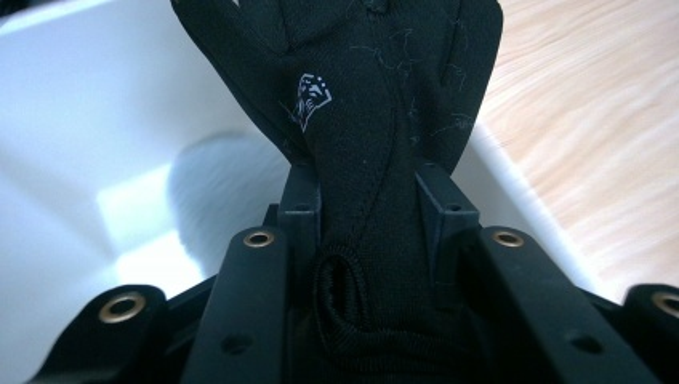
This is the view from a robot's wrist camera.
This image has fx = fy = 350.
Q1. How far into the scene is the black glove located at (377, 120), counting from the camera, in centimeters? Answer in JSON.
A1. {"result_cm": 10}

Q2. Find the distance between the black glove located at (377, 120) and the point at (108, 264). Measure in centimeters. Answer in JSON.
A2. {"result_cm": 25}

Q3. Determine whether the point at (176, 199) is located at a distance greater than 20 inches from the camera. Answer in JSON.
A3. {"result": false}

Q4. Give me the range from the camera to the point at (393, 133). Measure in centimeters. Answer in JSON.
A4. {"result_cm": 10}

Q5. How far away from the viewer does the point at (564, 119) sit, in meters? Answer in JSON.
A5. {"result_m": 0.32}

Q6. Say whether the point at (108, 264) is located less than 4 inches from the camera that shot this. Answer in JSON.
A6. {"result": false}

